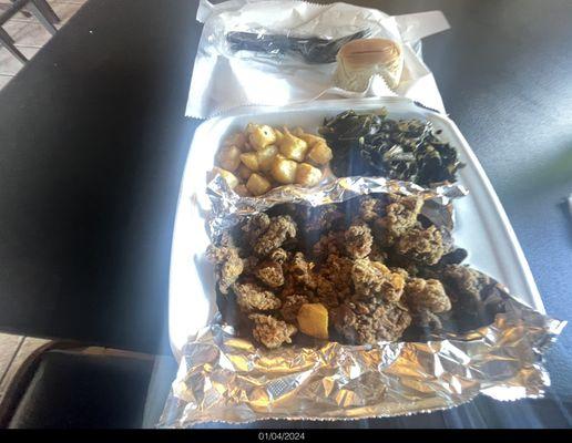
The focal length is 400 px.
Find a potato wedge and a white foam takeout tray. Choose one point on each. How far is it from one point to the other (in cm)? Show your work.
Potato wedge: at (314, 320), depth ≈ 23.9 cm
White foam takeout tray: at (468, 210), depth ≈ 28.7 cm
Offset across the image ≈ 13.1 cm
Depth offset = 28.7 − 23.9 = 4.8 cm
Straight-line distance = √(offset across the image² + depth offset²) = √(13.1² + 4.8²) = 14.0 cm
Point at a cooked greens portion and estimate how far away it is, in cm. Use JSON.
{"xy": [389, 148], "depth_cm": 31.2}
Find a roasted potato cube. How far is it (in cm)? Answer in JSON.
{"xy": [293, 146], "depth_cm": 31.6}
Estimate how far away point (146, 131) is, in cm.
34.0
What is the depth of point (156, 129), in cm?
34.3
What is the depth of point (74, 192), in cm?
29.9
